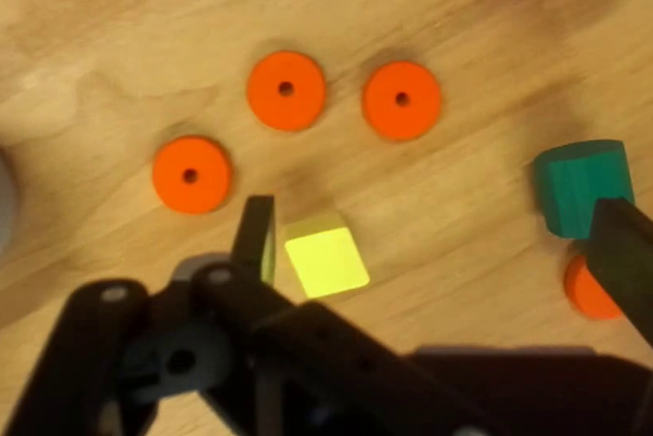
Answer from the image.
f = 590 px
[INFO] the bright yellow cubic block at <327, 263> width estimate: 1.1 in.
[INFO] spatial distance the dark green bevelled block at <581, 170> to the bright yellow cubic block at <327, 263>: 4.7 in.
